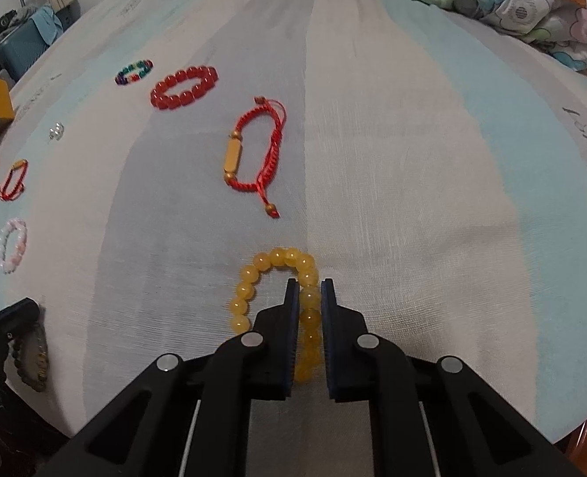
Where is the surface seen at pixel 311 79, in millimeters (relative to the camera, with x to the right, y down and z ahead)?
(15, -147, 221)

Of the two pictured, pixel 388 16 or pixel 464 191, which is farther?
pixel 388 16

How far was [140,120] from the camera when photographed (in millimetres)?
218

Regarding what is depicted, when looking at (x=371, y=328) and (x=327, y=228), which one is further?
(x=327, y=228)

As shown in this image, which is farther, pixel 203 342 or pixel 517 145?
pixel 517 145

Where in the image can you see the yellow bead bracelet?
(257, 269)

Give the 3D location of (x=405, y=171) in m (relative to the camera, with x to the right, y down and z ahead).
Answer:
(0.075, -0.045, 0.168)

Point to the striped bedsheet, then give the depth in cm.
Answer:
(416, 181), 16.4 cm

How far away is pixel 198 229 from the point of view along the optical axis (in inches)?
6.41

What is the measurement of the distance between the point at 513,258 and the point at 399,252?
0.082 metres

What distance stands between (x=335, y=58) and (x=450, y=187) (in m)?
0.190

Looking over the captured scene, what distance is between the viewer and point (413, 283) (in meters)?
0.138

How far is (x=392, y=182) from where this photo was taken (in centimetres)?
16.5

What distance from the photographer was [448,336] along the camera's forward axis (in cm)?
12.3

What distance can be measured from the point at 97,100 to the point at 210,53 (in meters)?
0.169

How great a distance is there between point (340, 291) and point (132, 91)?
0.320m

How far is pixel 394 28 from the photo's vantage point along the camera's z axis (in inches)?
11.61

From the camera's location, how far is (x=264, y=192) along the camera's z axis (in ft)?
0.542

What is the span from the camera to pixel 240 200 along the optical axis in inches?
6.64
